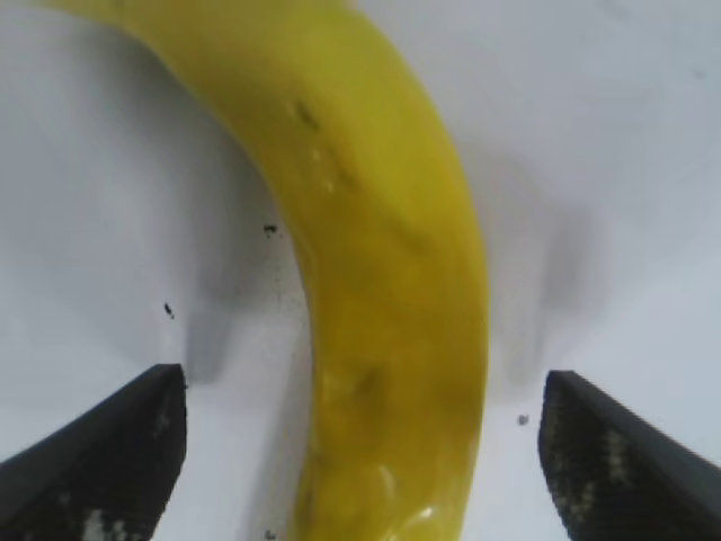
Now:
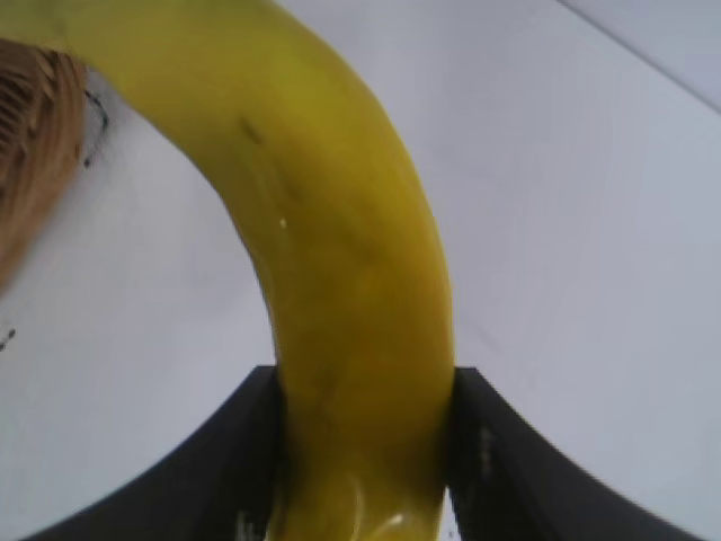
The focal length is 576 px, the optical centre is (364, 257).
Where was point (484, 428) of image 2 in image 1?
on the gripper
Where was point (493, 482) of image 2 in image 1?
on the gripper
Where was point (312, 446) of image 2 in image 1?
moved
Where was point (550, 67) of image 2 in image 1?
out of view
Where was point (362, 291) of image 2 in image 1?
moved
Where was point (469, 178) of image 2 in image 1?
out of view
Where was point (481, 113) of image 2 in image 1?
out of view
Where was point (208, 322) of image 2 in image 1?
out of view
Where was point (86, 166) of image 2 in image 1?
out of view
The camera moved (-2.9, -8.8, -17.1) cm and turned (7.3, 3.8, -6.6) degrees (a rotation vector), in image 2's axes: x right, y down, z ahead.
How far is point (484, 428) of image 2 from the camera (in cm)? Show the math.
In image 1: it moves with the camera, so can't triangulate
Depth ≈ 9.2 cm
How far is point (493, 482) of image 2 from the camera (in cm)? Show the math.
In image 1: it moves with the camera, so can't triangulate
Depth ≈ 8.7 cm
